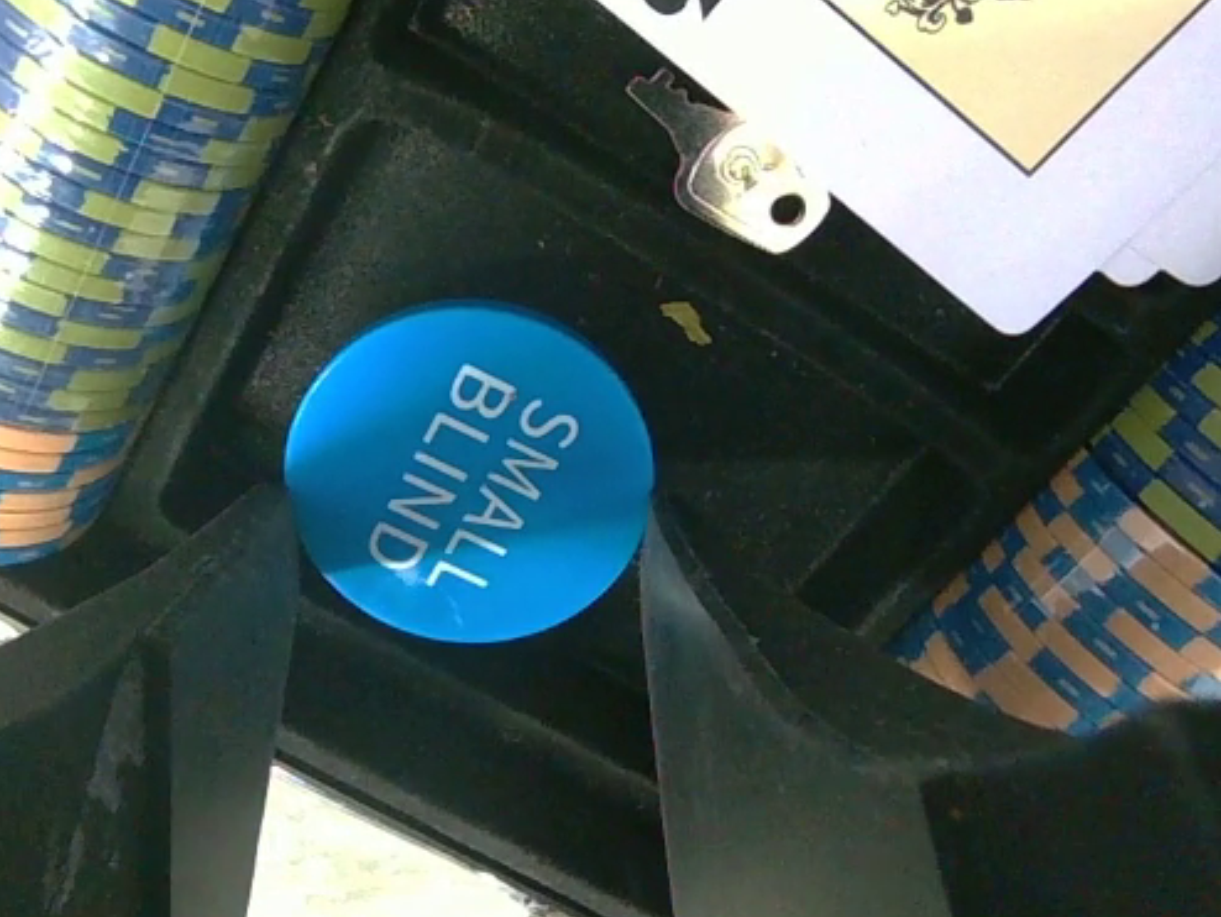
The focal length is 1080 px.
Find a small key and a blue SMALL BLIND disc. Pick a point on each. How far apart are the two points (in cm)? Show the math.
Small key: at (742, 184), depth ≈ 14.3 cm
Blue SMALL BLIND disc: at (468, 433), depth ≈ 13.7 cm
Offset in the image plane ≈ 4.9 cm
Depth offset = 14.3 - 13.7 = 0.6 cm
Total distance = √(offset in the image plane² + depth offset²) = √(4.9² + 0.6²) = 4.9 cm
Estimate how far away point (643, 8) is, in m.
0.117
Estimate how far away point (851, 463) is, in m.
0.159
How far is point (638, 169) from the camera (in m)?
0.143
